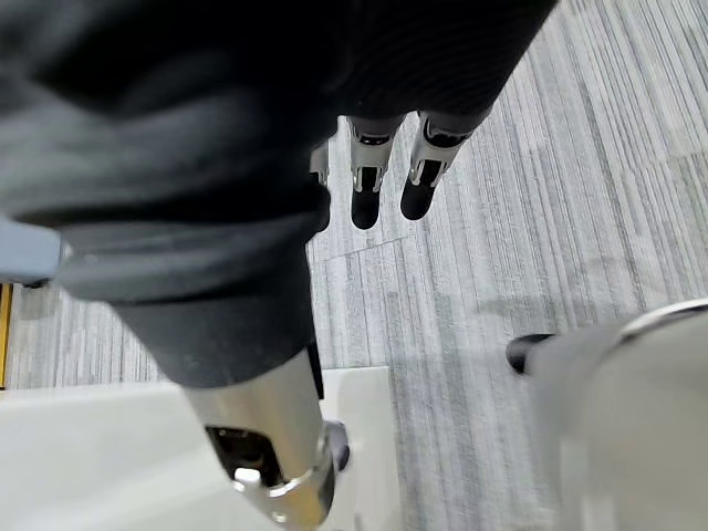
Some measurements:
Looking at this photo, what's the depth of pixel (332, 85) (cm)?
5.9 centimeters
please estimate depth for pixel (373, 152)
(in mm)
143 millimeters
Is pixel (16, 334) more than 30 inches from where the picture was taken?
Yes
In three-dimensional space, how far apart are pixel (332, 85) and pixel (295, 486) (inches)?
3.6 inches
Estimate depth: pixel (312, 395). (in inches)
3.3 inches
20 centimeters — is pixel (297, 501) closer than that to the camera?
Yes
